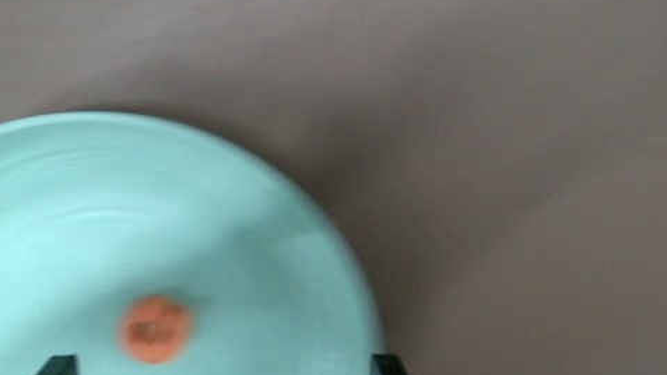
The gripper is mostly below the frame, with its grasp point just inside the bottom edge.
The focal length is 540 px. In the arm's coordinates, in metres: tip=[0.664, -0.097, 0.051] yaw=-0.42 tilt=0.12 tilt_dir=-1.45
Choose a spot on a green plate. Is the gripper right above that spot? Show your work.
Green plate: at (6, 256)
Going straight down, the gripper lands at: (225, 303)
Error right in the picture ≈ -0.081 m
Error up in the picture ≈ 0.023 m
Picture right, in the arm's axes = (cos(yaw), sin(yaw)) = (cos(-0.42), sin(-0.42)) = (0.913, -0.408)
Picture up, in the arm's axes = (-sin(yaw), cos(yaw)) = (0.408, 0.913)
Move = error right * picture right + error up * picture up = -0.081 * (0.913, -0.408) + 0.023 * (0.408, 0.913) = (-0.065, 0.054) m
New position = tip + move = (0.664, -0.097) + (-0.065, 0.054) = (0.599, -0.043) m
Length of the move = sqrt((-0.065)^2 + 0.054^2) = 0.085 m
Lined up (within 0.02 m)? 0.085 >= 0.02, so no
